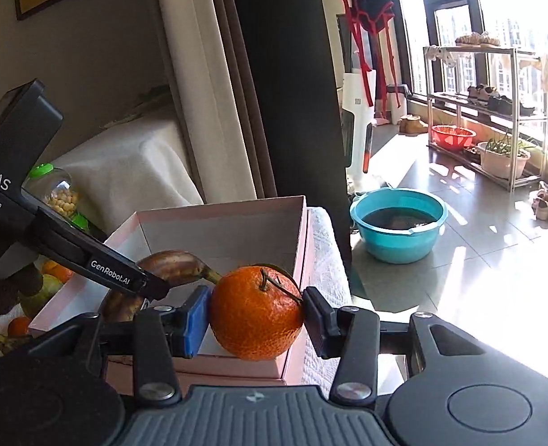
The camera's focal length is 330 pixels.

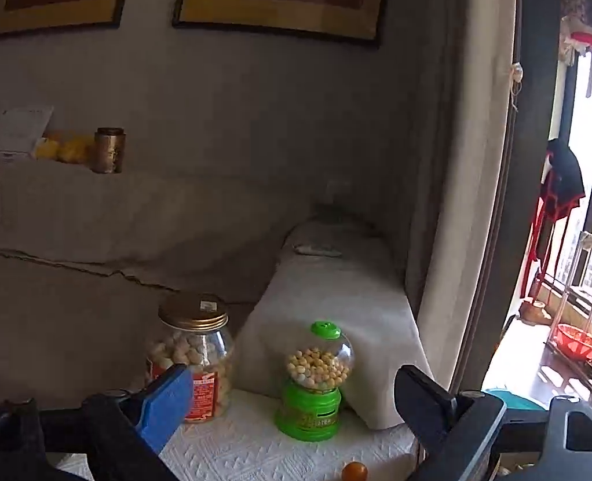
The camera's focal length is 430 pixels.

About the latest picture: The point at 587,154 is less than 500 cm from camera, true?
Yes
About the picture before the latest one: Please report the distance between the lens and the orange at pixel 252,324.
11.9 cm
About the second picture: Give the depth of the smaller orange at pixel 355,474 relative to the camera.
42.7 cm
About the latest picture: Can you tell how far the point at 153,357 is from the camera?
49.3 cm
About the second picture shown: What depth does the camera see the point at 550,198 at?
140.9 cm
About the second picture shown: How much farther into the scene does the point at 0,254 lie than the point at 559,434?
103.3 cm
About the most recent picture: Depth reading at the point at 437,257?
70.6 cm
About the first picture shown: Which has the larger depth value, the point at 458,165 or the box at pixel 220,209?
The point at 458,165
